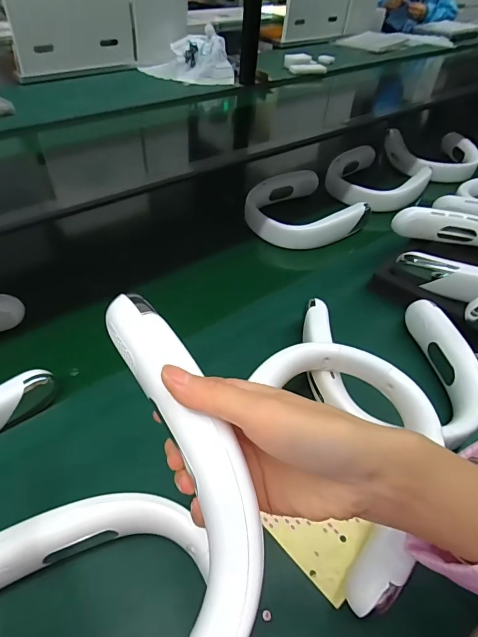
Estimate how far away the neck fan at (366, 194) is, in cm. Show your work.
Endpoints: (329, 164), (418, 197)
Actual size ≈ 20.1 cm
Size in pixels = sqrt((418 - 329)^2 + (197 - 164)^2) = 95 px
Focal length ≈ 400 px
Distance = focal length * actual size / size in pixels = 400 * 20.1 / 95 = 84.6 cm
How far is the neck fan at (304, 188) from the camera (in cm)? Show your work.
Endpoints: (244, 209), (370, 210)
Actual size ≈ 23.2 cm
Size in pixels = sqrt((370 - 244)^2 + (210 - 209)^2) = 126 px
Distance = focal length * actual size / size in pixels = 400 * 23.2 / 126 = 73.7 cm
